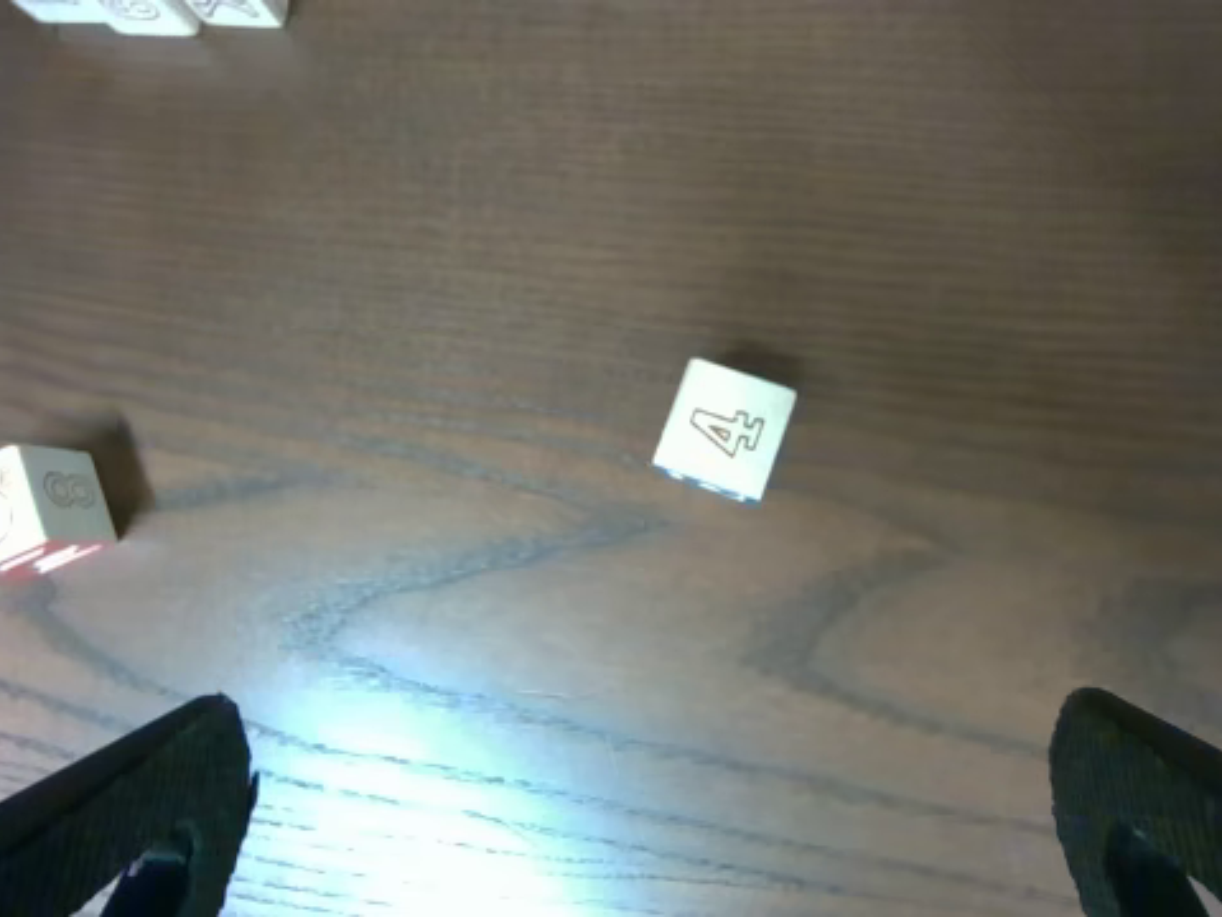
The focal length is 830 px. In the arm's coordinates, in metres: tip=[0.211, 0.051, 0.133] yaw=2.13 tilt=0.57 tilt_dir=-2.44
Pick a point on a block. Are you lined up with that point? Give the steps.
Block: pixel (19, 505)
Spot straight below the gripper: (682, 645)
Gap right in the image ≈ -0.186 m
Gap up in the image ≈ 0.037 m
Image right, in the arm's axes = (cos(yaw), sin(yaw)) = (cos(2.13), sin(2.13)) = (-0.531, 0.848)
Image up, in the arm's axes = (-sin(yaw), cos(yaw)) = (-0.848, -0.531)
Move = gap right * image right + gap up * image up = -0.186 * (-0.531, 0.848) + 0.037 * (-0.848, -0.531) = (0.067, -0.177) m
Goal = tip + move = (0.211, 0.051) + (0.067, -0.177) = (0.278, -0.126) m
Distance to move = sqrt(0.067^2 + (-0.177)^2) = 0.189 m
Lined up (within 0.02 m)? 0.189 >= 0.02, so no
